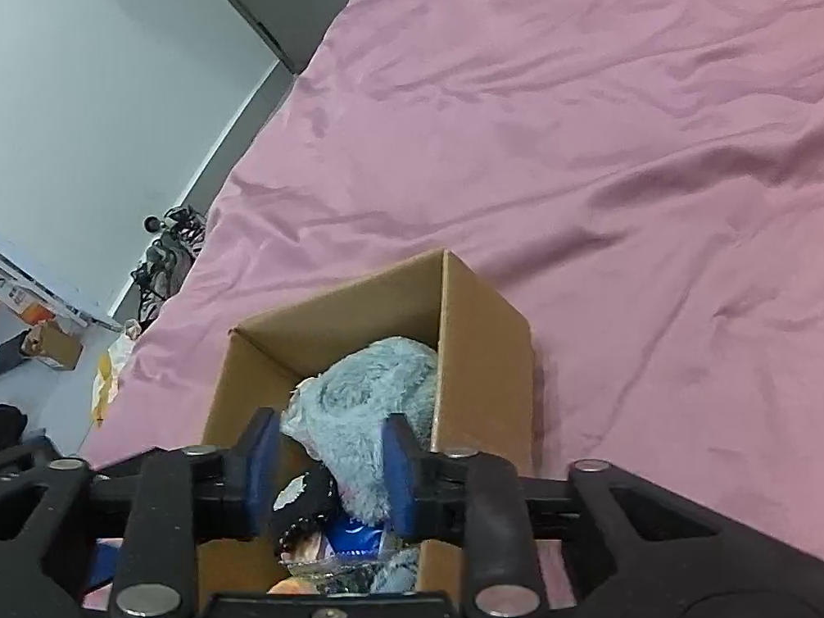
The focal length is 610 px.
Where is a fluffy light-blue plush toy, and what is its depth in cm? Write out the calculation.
Position in the image: (337, 411)
Edge pixels: (331, 472), (407, 338)
Span in the image = sqrt((407 - 331)**2 + (472 - 338)**2) = 154 px
Physical span ~ 7.5 cm
Distance from the camera = focal length * physical span / span in the image = 610 * 7.5 / 154 = 29.7 cm
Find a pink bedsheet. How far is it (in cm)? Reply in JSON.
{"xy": [691, 130], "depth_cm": 32.3}
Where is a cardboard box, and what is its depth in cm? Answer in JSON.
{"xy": [491, 364], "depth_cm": 26.2}
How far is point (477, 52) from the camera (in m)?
0.501
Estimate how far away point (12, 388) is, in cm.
175.6
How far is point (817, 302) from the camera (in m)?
0.226
